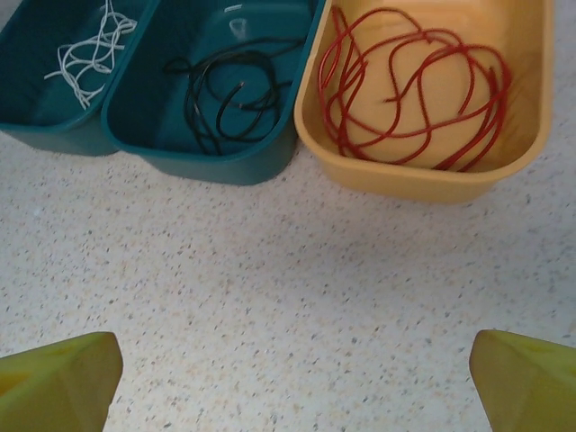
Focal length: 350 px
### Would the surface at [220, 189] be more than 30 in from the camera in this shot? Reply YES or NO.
NO.

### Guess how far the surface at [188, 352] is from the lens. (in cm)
26.9 cm.

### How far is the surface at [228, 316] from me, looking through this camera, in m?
0.274 m.

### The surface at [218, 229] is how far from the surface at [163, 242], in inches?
2.0 in.

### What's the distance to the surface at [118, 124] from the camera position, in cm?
29.6 cm.

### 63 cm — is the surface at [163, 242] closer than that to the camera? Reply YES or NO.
YES.

